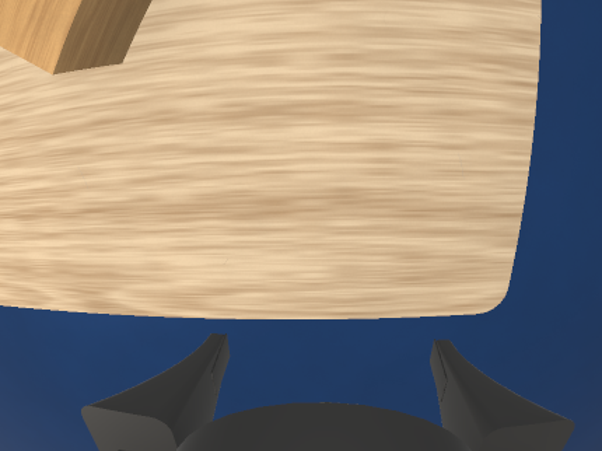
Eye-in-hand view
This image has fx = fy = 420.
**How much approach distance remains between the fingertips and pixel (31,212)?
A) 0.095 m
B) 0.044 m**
B) 0.044 m

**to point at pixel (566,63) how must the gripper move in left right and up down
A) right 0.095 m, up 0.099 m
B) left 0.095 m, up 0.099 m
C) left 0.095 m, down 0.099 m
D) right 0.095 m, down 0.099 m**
A) right 0.095 m, up 0.099 m

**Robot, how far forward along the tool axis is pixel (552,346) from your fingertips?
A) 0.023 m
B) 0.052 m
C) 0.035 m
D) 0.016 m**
B) 0.052 m

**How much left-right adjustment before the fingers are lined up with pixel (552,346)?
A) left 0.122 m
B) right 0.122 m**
B) right 0.122 m

